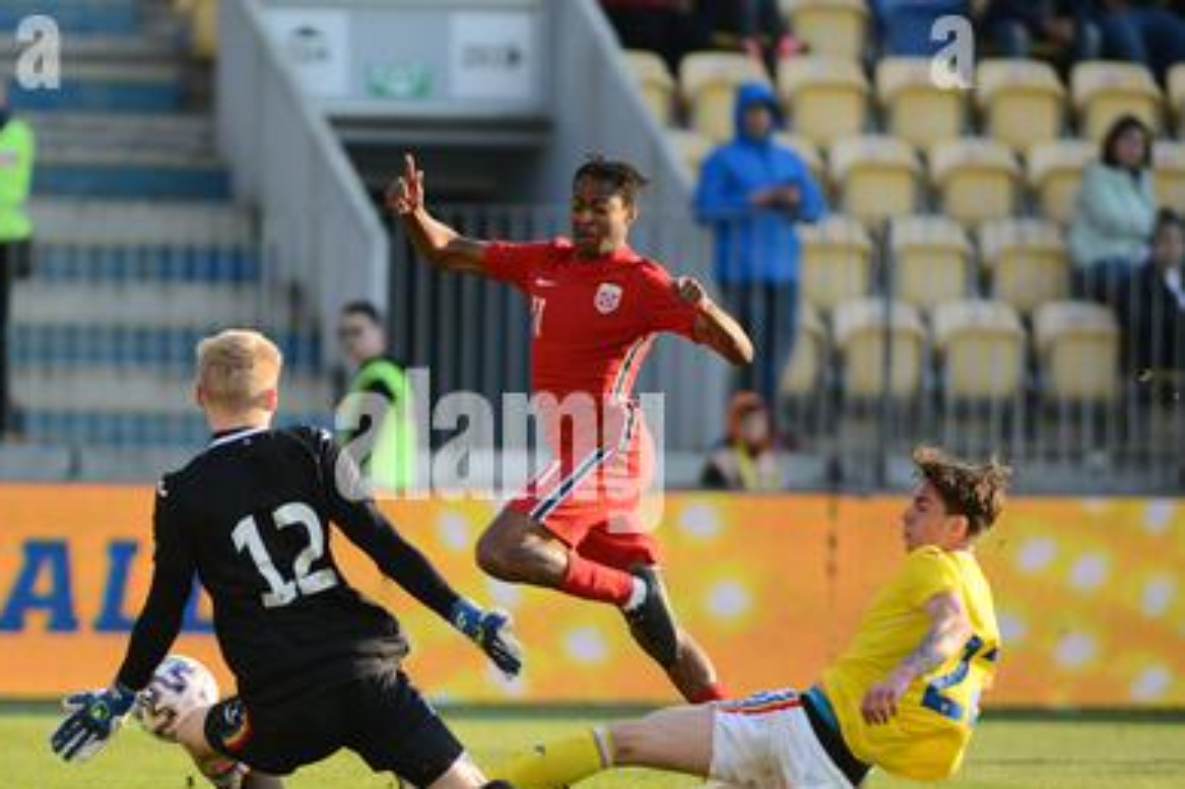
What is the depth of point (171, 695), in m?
11.30
